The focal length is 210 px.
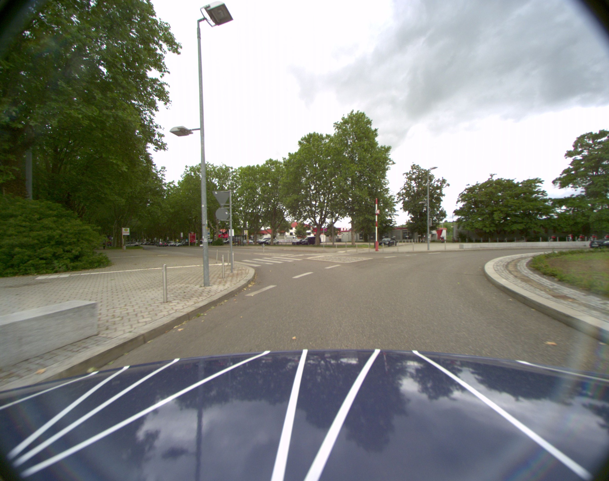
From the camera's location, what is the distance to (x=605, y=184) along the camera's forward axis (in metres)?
27.4

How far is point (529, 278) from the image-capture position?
7393 millimetres

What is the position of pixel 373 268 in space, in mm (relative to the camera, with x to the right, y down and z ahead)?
(3819, 1463, 12042)

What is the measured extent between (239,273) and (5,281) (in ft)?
30.8

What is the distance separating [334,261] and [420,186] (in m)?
36.1

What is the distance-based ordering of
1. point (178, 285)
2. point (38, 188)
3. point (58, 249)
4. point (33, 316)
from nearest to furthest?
1. point (33, 316)
2. point (178, 285)
3. point (58, 249)
4. point (38, 188)

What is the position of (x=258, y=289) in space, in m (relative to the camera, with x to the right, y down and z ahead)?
(-1.76, 1.71, 7.90)

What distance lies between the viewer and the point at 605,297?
15.1 ft

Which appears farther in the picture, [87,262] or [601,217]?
[601,217]

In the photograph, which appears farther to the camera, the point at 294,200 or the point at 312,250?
the point at 294,200

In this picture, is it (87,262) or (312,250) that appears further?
(312,250)

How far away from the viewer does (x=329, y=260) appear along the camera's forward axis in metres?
16.0

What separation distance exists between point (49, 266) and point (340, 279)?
14.0 meters

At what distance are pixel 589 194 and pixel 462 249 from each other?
26070 millimetres

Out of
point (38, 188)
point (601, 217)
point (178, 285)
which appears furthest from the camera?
point (601, 217)

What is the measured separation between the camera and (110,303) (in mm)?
5593

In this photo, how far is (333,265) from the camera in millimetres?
13648

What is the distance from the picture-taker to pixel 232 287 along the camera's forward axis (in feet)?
24.2

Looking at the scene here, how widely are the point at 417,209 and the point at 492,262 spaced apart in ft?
106

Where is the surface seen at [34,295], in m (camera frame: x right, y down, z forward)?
(-8.21, 1.60, 6.47)

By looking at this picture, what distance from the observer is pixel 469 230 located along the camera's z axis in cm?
4167

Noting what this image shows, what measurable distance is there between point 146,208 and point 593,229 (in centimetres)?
7046

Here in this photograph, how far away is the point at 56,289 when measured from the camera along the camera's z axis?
23.8 ft
